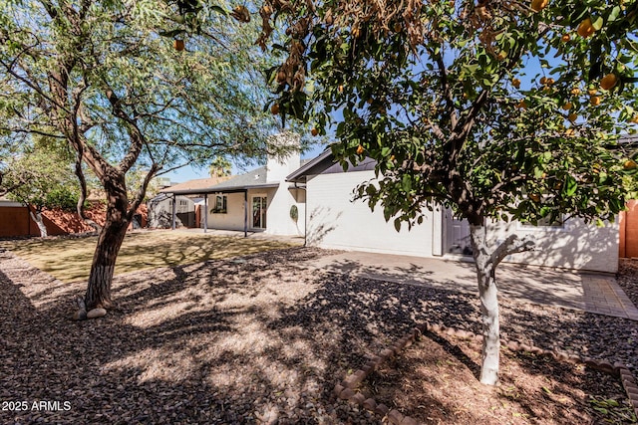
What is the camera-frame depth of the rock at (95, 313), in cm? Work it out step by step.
Edges: (86, 314), (106, 311)
Actual size parallel to the image plane ~ 31.0 cm
Apparent size = sqrt((106 - 86)**2 + (314 - 311)**2) = 20 px
Focal length ~ 290 px
Distance = focal length * actual size / apparent size = 290 * 31.0 / 20 = 449.5 cm
